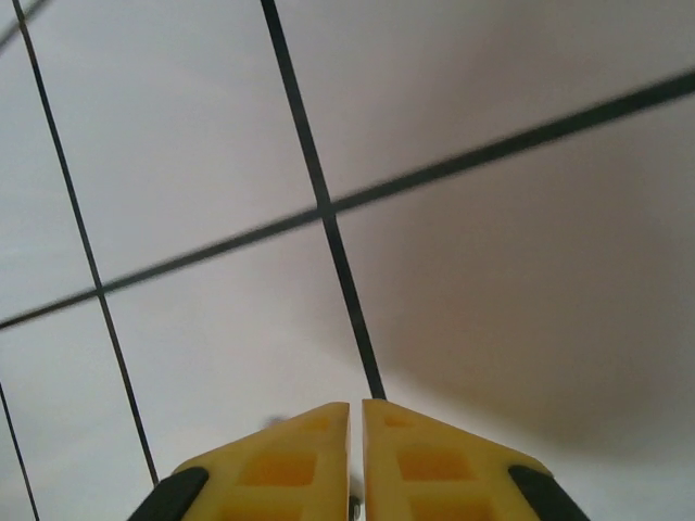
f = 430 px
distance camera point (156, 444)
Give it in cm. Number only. 15.1
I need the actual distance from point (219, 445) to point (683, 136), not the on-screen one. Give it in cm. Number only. 14.0
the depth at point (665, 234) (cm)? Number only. 7.4
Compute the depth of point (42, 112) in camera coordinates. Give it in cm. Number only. 15.4
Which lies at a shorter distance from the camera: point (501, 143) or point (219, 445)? point (501, 143)
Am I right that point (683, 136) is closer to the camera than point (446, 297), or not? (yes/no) yes
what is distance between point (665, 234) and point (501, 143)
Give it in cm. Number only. 3.3
